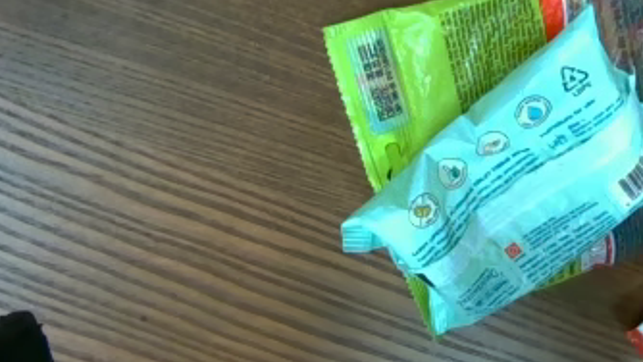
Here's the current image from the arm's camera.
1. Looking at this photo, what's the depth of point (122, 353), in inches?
Maybe 11 in.
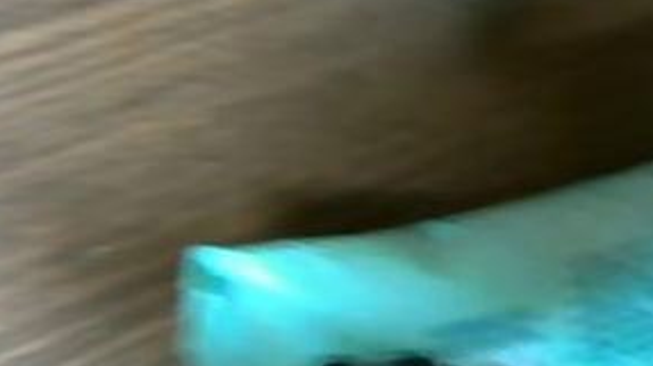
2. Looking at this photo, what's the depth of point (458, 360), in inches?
Maybe 4 in.
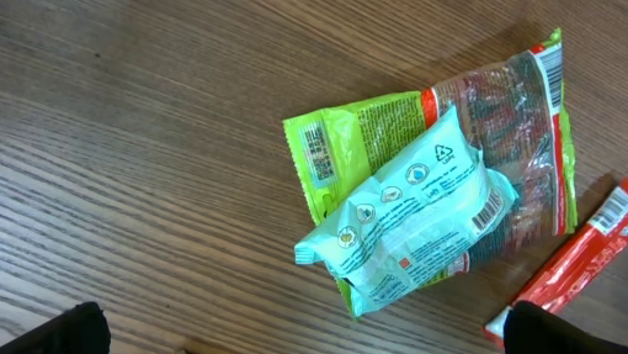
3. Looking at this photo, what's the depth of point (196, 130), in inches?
Maybe 9 in.
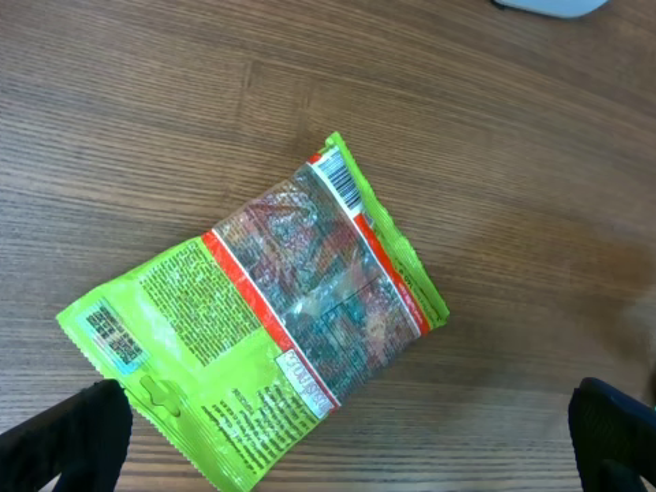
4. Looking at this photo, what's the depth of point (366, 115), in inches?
Maybe 11 in.
